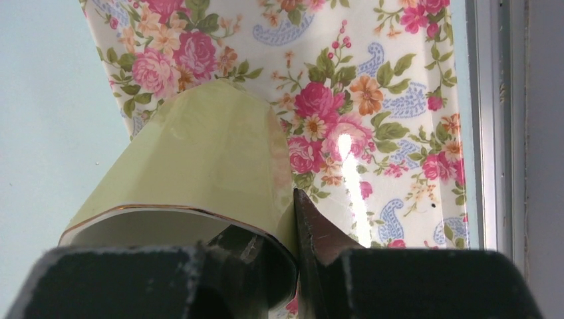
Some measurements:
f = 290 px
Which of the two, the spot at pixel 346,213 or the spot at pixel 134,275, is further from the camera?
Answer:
the spot at pixel 346,213
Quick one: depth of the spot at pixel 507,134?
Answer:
roughly 9 inches
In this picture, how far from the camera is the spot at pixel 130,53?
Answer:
roughly 8 inches
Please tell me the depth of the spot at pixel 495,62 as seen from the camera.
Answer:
roughly 8 inches
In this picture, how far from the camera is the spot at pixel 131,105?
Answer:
roughly 8 inches
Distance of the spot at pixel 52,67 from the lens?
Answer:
roughly 8 inches
